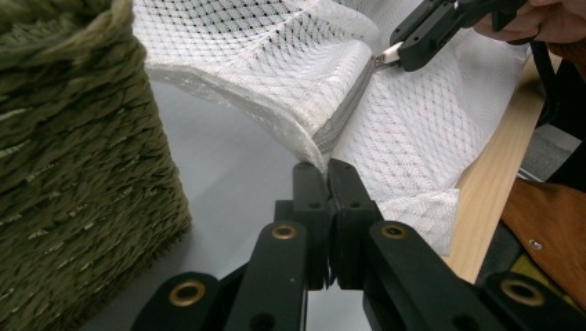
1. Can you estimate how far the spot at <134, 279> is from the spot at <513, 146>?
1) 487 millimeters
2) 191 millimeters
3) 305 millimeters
3
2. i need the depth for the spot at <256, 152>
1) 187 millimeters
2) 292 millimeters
1
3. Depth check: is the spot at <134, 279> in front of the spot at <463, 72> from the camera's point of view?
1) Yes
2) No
1
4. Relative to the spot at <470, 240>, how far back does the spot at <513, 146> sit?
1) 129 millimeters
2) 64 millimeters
2
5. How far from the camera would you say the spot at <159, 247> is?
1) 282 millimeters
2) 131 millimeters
2
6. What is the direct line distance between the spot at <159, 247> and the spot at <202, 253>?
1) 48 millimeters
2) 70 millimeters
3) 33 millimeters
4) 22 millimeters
4
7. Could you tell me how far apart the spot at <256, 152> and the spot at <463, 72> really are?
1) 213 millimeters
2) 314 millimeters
1
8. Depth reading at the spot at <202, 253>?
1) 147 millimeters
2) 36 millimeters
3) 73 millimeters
1
